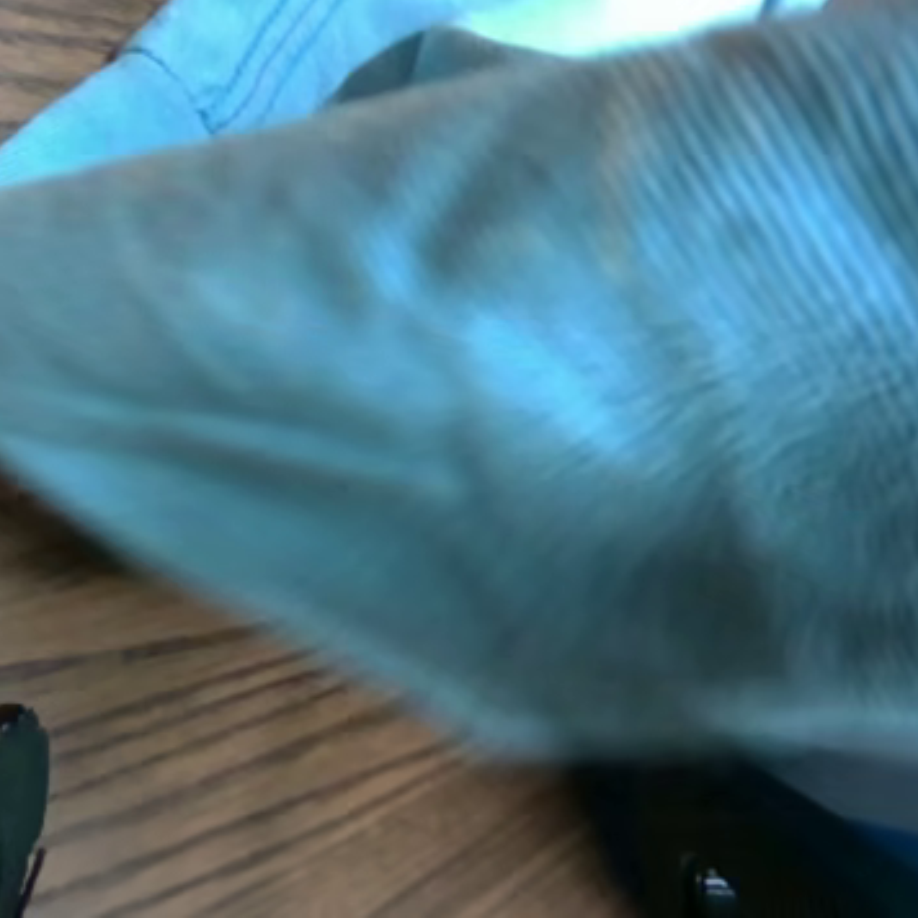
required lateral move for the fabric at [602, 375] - Right
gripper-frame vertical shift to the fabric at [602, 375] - Up: 46 mm
